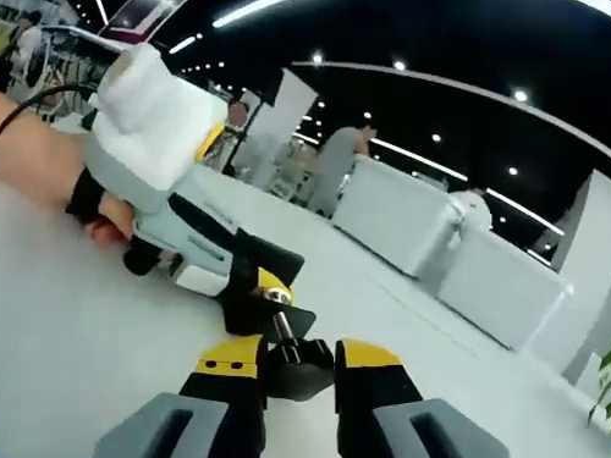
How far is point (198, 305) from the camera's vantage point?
160 mm

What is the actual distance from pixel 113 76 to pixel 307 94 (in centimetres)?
511.3

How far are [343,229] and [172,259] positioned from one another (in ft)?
2.641

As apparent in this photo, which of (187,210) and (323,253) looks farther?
(323,253)

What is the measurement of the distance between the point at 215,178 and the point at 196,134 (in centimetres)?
50.6

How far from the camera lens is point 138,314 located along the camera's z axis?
11.8 centimetres

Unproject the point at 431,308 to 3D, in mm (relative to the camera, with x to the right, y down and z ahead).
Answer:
(288, 186, 522)

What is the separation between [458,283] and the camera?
630mm

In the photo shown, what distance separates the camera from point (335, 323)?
0.248 meters

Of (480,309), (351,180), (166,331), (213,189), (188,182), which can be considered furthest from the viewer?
(351,180)

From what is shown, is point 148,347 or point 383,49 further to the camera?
point 383,49

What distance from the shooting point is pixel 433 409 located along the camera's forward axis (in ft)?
0.173

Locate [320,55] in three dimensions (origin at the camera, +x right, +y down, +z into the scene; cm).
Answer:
(25.8, -291.7, 363.6)

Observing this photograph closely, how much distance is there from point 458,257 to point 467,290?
0.099 metres

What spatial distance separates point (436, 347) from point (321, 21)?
13.013ft

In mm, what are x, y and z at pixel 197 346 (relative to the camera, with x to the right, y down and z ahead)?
(-61, 67, 127)

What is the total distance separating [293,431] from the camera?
10.2 cm

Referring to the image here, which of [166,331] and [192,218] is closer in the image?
[166,331]

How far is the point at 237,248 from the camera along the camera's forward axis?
0.590 feet

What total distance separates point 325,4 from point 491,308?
362.8 cm

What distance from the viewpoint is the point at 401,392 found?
6.6 cm

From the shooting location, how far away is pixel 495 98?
1.998 m

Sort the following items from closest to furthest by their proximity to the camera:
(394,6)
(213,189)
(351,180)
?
(213,189) < (351,180) < (394,6)
